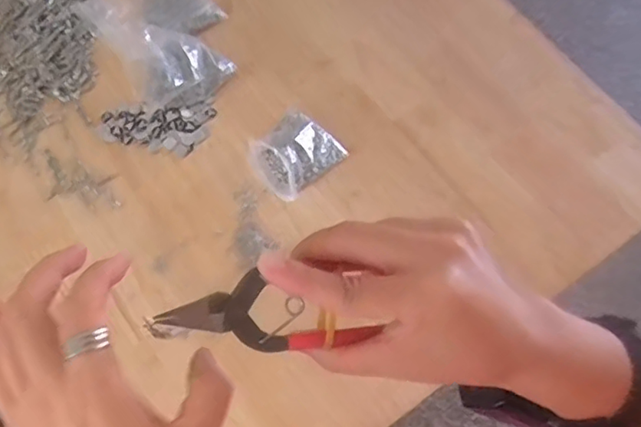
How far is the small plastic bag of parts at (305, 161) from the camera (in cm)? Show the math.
Opposite edges: (261, 181), (325, 129)
Physical size ≈ 9.6 cm
Size in pixels = √((325 - 261)² + (181 - 129)²) = 82 px
Focal length ≈ 590 px
Depth = focal length × physical size / size in pixels = 590 × 9.6 / 82 = 69.1 cm
